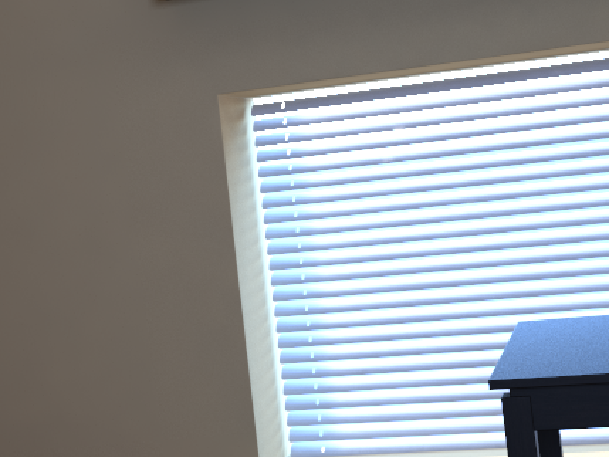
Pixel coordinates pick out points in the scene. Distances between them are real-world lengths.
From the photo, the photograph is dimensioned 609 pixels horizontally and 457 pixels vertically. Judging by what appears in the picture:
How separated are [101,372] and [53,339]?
8.9 inches

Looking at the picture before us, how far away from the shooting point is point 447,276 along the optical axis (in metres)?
4.75

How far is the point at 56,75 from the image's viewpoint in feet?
15.3

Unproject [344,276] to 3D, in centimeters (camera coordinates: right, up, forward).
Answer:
(15, -18, 482)

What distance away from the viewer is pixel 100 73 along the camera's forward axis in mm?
4625

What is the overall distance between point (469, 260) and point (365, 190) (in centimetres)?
46

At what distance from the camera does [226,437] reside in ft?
15.1

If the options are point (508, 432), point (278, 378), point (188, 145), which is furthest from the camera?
point (278, 378)

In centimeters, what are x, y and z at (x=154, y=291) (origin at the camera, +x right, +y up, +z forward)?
(-55, -23, 463)

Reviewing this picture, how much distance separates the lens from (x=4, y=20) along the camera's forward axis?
4701mm

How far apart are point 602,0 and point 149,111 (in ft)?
5.36

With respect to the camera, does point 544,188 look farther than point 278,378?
No

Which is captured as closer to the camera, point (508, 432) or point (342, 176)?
point (508, 432)

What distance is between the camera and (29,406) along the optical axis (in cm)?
478

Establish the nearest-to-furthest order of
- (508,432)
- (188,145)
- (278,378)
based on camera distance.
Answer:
(508,432) < (188,145) < (278,378)

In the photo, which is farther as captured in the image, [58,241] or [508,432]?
[58,241]

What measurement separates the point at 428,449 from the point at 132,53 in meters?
1.83

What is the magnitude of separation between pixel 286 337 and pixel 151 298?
0.59 meters

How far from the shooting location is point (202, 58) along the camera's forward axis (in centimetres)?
453

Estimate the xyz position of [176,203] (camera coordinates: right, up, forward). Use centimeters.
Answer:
(-47, 9, 459)

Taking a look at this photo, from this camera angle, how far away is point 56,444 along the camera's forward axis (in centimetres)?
476

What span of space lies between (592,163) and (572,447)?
1013 millimetres

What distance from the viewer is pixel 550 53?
14.5 ft
